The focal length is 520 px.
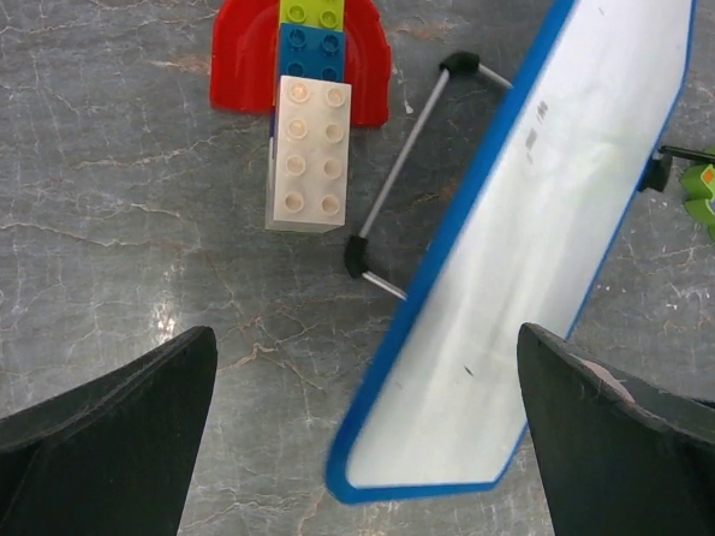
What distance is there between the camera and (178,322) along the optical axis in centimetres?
28.9

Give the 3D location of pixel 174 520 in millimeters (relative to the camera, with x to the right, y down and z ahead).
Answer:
(-42, 58, 118)

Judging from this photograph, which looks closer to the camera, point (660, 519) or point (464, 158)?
point (660, 519)

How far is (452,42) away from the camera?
1.074 feet

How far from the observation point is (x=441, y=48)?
1.068 ft

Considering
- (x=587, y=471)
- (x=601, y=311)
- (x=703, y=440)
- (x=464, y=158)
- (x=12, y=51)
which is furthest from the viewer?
(x=601, y=311)

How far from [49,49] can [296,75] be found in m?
0.137

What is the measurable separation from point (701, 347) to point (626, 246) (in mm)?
101

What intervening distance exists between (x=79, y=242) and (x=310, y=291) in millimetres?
126

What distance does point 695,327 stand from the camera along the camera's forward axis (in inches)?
14.76

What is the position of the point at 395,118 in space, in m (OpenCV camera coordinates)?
(0.024, -0.091, 0.319)

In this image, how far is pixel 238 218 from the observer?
29.7 cm

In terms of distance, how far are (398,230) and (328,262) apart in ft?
0.157

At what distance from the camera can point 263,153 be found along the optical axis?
300 mm

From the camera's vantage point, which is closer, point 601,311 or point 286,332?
point 286,332

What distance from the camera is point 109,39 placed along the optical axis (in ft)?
0.920

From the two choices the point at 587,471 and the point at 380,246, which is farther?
the point at 380,246

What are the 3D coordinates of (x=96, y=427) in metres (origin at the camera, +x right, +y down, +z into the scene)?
(-0.043, 0.026, 0.086)

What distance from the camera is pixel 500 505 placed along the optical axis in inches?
13.27

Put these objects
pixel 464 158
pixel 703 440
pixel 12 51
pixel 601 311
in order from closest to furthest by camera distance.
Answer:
pixel 703 440 → pixel 12 51 → pixel 464 158 → pixel 601 311

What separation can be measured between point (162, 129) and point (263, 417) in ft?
0.562

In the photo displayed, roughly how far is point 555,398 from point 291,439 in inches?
8.60

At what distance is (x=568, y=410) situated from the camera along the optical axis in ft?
0.354
